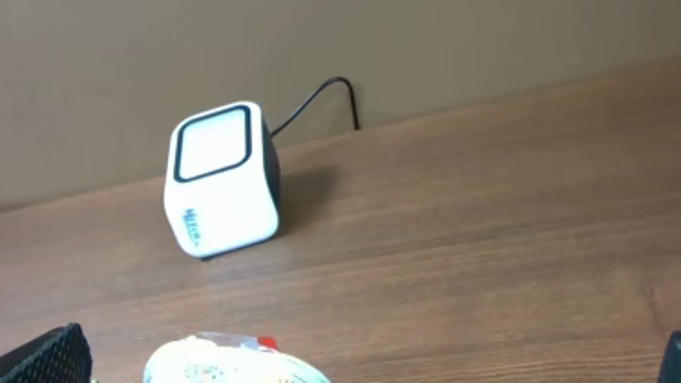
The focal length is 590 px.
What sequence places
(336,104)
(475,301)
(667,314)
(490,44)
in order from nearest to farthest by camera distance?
(667,314)
(475,301)
(490,44)
(336,104)

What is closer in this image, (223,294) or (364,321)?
(364,321)

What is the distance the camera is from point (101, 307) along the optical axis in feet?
1.656

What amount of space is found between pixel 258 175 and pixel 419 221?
13.7 centimetres

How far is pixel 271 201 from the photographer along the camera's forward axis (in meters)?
0.496

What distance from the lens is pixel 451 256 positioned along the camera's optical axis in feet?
1.356

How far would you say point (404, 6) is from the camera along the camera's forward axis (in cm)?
56.5

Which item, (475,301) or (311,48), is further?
(311,48)

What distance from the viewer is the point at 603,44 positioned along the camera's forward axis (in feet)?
1.831

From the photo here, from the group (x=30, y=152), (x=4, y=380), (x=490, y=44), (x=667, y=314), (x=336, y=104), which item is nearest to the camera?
(x=4, y=380)

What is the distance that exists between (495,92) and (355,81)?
0.147m

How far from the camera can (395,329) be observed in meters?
0.371

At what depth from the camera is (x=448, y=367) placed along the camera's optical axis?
0.332m

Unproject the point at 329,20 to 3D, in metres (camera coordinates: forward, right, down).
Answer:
(0.584, -0.011, -0.172)

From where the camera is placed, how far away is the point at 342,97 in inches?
24.77

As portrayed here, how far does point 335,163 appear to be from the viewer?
0.596 meters

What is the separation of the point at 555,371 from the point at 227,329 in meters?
0.224

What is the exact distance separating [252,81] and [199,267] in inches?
8.72

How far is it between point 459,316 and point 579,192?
14.3cm

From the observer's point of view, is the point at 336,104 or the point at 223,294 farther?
the point at 336,104

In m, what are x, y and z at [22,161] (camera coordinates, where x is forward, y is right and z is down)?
(0.733, -0.382, -0.038)

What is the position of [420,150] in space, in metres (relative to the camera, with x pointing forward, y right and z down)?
(0.562, 0.077, -0.040)

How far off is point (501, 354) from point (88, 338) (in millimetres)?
315
